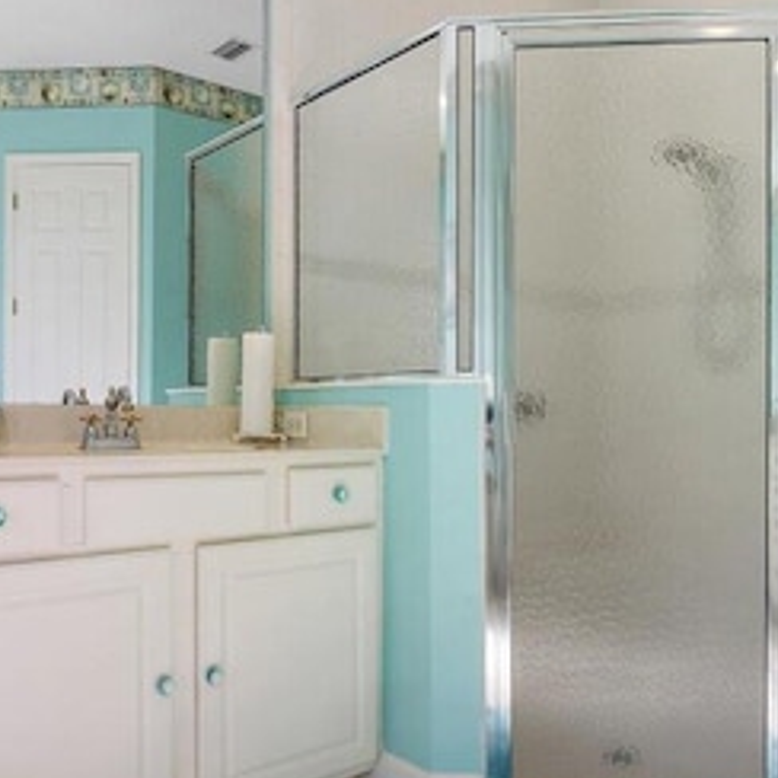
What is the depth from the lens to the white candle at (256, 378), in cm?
227.1
